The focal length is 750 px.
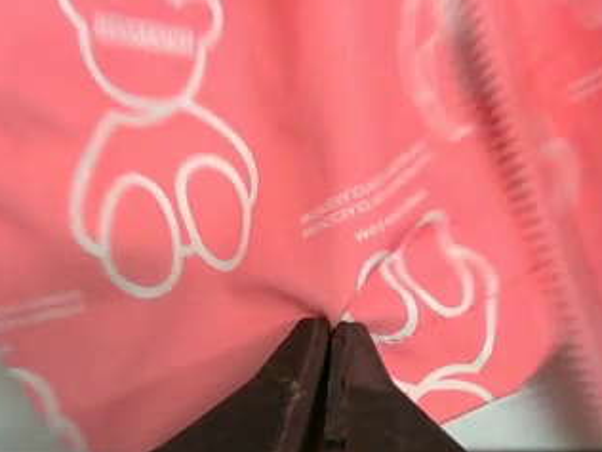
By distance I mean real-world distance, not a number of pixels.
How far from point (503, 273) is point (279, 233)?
0.05 m

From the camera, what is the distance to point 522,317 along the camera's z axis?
16.4cm

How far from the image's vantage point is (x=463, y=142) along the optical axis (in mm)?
162

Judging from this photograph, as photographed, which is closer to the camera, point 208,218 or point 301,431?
point 301,431

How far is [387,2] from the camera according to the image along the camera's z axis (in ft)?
0.50

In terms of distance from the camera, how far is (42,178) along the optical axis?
0.15 meters

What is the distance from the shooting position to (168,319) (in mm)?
153

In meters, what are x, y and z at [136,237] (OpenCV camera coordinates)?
(-0.033, 0.002, 0.150)

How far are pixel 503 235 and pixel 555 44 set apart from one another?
0.04 metres

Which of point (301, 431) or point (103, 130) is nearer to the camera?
point (301, 431)

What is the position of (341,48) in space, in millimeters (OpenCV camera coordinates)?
(9, -36, 148)

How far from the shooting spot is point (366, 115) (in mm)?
150

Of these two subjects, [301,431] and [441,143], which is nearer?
[301,431]

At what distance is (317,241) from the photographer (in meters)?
0.15

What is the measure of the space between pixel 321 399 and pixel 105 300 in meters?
0.07

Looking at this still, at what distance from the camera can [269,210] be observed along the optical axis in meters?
0.15

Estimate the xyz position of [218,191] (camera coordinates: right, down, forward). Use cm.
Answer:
(-1.7, -0.7, 15.3)

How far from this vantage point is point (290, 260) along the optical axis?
15.2 cm

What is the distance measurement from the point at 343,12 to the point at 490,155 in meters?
0.05

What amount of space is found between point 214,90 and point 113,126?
2.1 centimetres

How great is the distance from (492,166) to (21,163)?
100mm
